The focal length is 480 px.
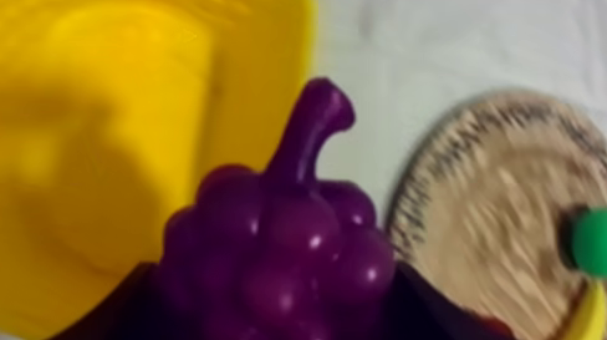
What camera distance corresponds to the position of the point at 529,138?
40.2cm

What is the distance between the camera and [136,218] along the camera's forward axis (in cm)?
30.8

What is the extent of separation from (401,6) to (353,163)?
0.473 ft

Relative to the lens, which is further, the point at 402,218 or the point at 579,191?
the point at 579,191

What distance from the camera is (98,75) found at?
1.016 ft

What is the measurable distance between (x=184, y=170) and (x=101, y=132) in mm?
64

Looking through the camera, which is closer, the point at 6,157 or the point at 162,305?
the point at 162,305

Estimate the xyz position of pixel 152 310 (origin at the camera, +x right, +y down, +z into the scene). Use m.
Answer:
(-0.038, 0.035, 0.113)

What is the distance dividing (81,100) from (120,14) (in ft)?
0.225

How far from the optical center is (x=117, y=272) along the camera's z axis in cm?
30.0

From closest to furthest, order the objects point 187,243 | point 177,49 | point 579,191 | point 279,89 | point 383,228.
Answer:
point 187,243
point 279,89
point 177,49
point 383,228
point 579,191

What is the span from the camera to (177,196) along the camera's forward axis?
0.318 meters

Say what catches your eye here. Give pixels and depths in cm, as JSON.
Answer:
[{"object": "yellow basket", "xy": [65, 156], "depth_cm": 29.8}, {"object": "grapes", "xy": [276, 280], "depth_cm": 10.1}]

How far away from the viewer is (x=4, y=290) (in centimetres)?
21.8

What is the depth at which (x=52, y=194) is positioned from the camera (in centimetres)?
29.2

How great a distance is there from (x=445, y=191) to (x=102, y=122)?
0.858 ft

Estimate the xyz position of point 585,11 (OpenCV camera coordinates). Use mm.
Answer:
(328, -181, 464)

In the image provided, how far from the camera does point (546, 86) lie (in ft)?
1.399
